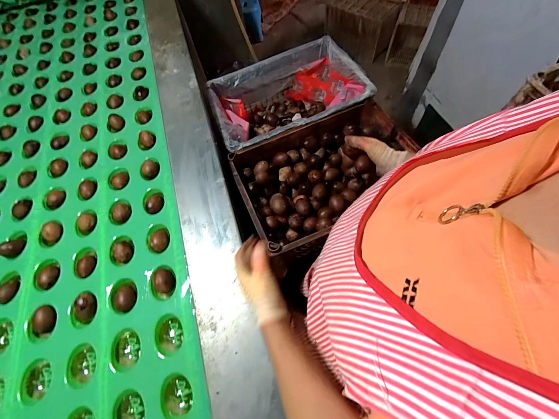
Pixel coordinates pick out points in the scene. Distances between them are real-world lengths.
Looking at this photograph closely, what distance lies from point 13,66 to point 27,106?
232 millimetres

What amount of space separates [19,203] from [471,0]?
61.56 inches

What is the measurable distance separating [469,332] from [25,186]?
0.915 m

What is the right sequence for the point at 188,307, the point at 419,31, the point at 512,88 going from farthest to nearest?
the point at 419,31 → the point at 512,88 → the point at 188,307

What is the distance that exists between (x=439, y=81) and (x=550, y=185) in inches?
47.45

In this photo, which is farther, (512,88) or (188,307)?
(512,88)

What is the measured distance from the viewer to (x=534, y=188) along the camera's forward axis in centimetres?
17.3

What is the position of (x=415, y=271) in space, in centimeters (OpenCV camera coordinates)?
(10.2, 4.6, 19.6)

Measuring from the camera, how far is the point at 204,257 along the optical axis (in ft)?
1.716

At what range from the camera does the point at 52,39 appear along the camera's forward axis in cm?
93.6

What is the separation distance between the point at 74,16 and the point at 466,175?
1405 millimetres

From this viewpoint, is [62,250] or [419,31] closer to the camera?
[62,250]

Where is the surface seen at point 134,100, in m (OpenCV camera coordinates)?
(-0.428, -0.323, 0.774)

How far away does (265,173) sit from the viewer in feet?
2.158

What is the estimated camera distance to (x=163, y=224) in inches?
23.09

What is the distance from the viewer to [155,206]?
60.6cm

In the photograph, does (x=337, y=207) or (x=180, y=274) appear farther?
(x=337, y=207)

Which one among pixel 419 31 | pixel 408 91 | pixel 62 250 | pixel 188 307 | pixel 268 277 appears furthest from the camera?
pixel 419 31

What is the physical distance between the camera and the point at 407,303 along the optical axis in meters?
0.183

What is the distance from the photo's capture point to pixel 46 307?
0.518 meters

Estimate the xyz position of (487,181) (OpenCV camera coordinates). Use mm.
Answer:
(169, -23, 212)

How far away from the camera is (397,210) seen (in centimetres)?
24.5

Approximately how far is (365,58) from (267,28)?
3.071 ft
